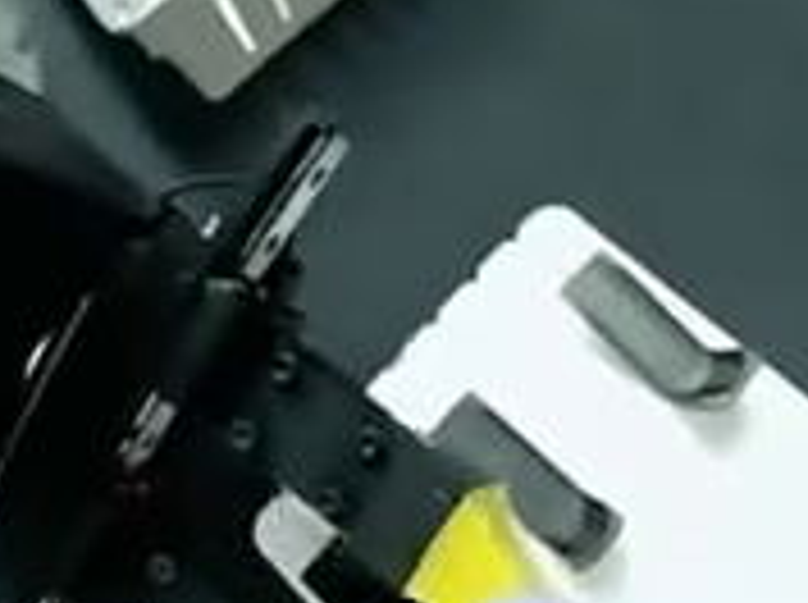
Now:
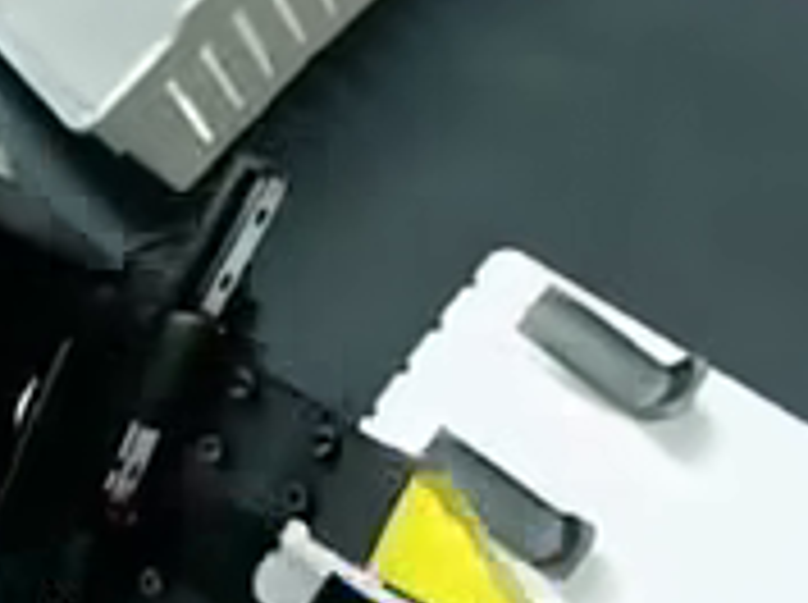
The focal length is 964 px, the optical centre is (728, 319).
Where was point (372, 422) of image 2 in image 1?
[394, 381]
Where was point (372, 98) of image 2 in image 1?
[426, 26]
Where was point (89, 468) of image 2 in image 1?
[102, 437]
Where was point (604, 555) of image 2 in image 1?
[628, 548]
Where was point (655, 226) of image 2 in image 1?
[712, 199]
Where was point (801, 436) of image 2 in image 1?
out of view
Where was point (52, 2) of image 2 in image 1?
out of view
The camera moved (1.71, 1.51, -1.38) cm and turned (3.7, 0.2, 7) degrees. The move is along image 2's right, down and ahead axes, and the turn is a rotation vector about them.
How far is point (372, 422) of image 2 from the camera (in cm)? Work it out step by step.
Match in image 1: (394, 381)
Lens distortion: too large to triangulate
Estimated depth: about 32.7 cm
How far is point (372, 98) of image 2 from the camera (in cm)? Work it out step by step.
Match in image 1: (426, 26)
Lens distortion: too large to triangulate
Estimated depth: about 39.8 cm
